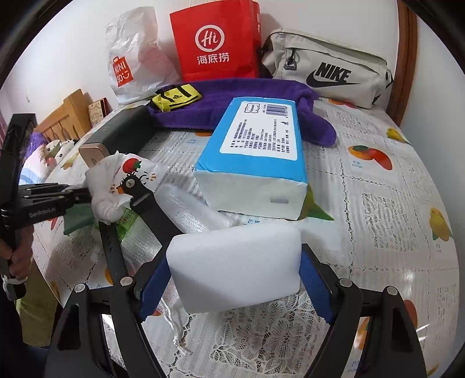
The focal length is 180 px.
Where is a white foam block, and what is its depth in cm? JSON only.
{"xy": [241, 265], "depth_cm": 9.6}
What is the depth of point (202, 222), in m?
0.17
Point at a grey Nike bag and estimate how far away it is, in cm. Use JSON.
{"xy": [341, 72], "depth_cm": 30.3}
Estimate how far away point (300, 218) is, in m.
0.17
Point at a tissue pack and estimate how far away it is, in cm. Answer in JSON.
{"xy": [250, 166], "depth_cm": 13.3}
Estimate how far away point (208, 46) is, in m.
0.35
